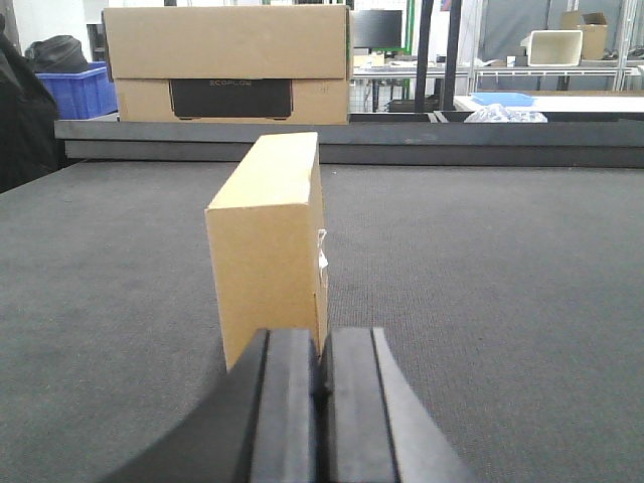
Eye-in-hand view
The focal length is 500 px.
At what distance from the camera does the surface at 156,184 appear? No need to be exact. 85 cm
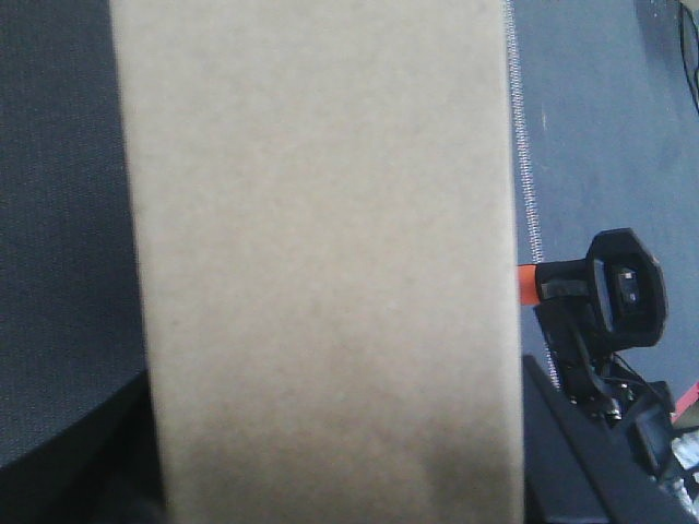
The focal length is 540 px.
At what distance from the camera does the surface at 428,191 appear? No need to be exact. 7 cm
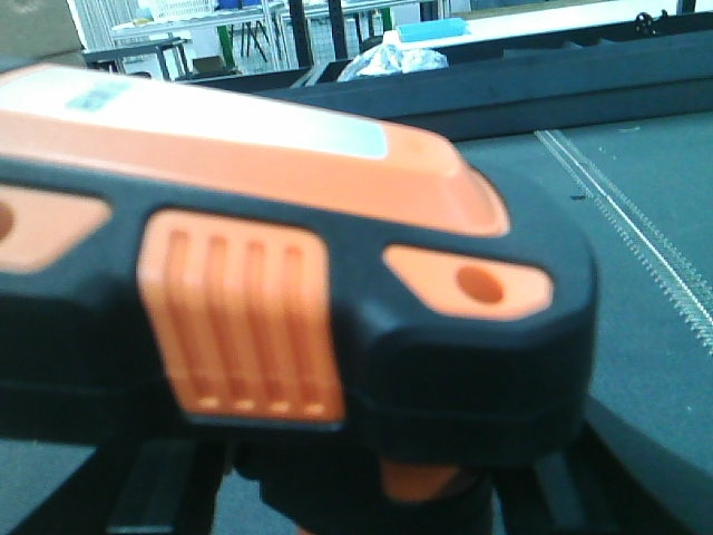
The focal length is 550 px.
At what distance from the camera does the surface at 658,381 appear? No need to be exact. 30 cm
